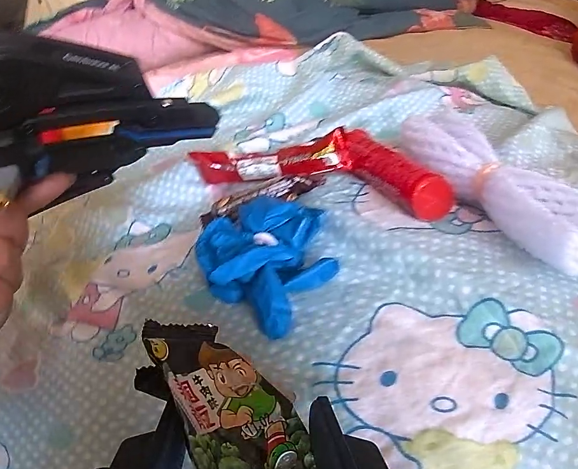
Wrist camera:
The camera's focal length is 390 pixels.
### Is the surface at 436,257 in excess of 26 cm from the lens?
No.

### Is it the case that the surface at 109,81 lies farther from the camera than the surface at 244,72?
No.

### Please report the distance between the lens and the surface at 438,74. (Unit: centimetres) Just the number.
37.2

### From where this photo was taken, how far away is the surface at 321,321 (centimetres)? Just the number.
16.9

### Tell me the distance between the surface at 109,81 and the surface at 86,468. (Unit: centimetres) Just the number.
16.3

